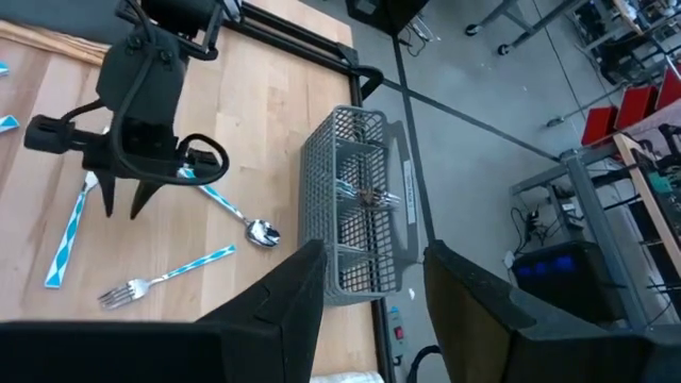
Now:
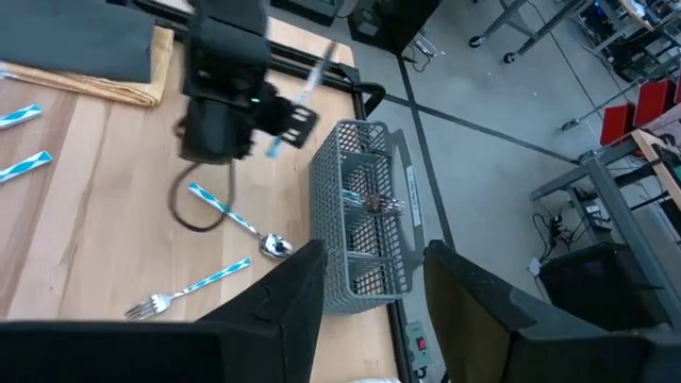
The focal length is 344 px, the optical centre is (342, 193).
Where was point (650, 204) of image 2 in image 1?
[621, 206]
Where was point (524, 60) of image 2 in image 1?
[517, 53]
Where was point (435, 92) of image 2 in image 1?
[428, 78]
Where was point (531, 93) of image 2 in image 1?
[521, 87]
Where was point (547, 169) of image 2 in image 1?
[529, 165]
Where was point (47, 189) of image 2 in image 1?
[12, 159]
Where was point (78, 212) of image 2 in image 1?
[48, 186]
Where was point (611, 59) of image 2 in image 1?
[599, 59]
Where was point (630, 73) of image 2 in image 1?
[615, 76]
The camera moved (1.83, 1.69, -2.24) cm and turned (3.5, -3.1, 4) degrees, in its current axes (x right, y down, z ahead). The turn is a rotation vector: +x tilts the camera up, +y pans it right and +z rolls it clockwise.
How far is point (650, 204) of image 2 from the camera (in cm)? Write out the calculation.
In image 1: (621, 206)
Lens distortion: small
With the camera's turn undone = (621, 206) rotated by (-3.5, 3.1, -4) degrees = (655, 207)
Shift in x = 655 - 650 = 5 px, too small to triangulate
Depth by eye: about 291.9 cm
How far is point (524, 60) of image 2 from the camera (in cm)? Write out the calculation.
In image 1: (517, 53)
Lens distortion: small
With the camera's turn undone = (517, 53) rotated by (-3.5, 3.1, -4) degrees = (527, 61)
Shift in x = 527 - 524 = 3 px, too small to triangulate
Depth by eye: about 418.9 cm
